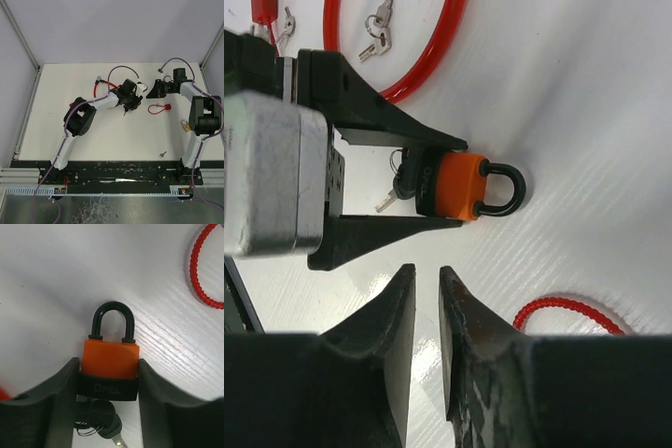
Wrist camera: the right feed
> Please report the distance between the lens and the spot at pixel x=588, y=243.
7.8 inches
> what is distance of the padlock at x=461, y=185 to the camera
8.9 inches
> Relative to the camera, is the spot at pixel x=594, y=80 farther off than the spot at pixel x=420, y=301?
no
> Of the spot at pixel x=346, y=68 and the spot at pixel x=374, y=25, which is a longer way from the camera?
the spot at pixel x=374, y=25
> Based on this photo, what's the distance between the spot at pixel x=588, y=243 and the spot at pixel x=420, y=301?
5.2 inches
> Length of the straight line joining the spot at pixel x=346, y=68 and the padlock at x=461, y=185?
3.8 inches
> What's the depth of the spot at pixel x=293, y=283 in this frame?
15.9 inches
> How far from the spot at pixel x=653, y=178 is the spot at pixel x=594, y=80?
2.4 inches
